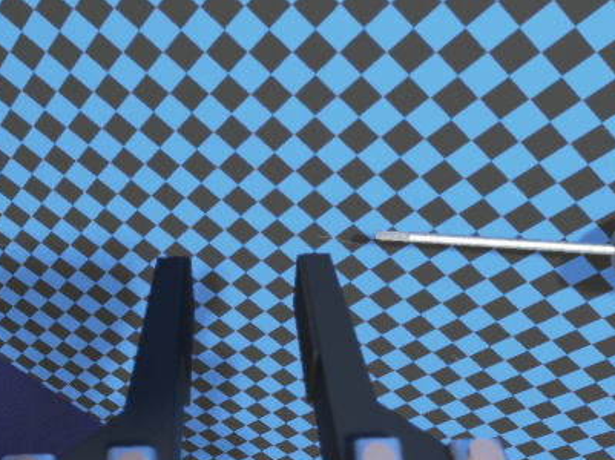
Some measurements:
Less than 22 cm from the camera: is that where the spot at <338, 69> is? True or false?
true
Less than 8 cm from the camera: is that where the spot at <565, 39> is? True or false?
false
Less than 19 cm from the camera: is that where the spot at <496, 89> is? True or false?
true
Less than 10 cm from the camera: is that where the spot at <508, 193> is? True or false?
false
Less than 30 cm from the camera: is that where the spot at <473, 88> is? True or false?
true
